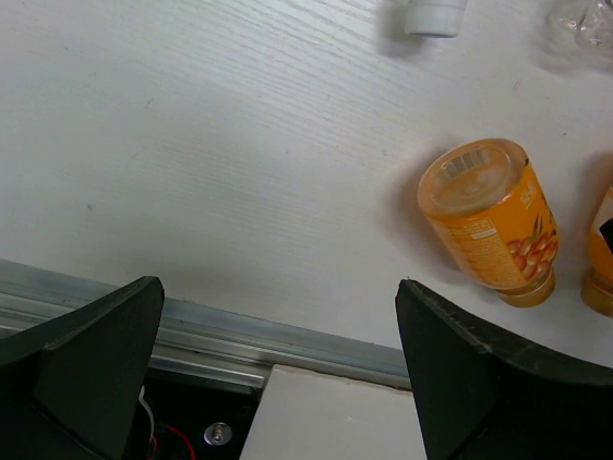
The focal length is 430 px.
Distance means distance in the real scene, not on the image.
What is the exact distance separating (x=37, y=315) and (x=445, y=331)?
0.270 metres

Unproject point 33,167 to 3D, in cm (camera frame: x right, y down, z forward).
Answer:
(-15.6, -3.6, 23.9)

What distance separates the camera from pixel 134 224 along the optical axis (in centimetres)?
25.9

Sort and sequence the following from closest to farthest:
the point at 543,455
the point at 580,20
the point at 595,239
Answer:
the point at 543,455
the point at 580,20
the point at 595,239

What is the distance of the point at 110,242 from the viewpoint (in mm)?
259

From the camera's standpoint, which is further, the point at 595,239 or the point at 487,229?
the point at 595,239

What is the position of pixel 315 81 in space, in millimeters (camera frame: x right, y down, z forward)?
(5, -89, 258)

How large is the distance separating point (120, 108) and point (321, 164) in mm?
123

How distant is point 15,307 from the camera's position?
0.875 feet

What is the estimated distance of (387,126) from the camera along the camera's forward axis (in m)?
0.275

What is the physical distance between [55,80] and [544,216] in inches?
11.06

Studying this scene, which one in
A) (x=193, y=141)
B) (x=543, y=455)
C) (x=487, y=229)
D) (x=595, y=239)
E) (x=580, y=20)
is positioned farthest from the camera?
(x=595, y=239)

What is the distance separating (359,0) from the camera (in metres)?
0.251

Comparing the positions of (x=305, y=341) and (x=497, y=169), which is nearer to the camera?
(x=497, y=169)

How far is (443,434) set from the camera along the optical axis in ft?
0.340

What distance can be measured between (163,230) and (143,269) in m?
0.029

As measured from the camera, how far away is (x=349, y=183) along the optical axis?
11.03 inches

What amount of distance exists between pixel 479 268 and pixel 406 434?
16.4cm

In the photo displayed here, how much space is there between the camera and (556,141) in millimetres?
302

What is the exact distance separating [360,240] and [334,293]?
1.65 inches

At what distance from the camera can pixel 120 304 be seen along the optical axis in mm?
115

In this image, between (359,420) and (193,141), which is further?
(359,420)

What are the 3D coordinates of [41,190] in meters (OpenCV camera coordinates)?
(-0.154, -0.023, 0.243)
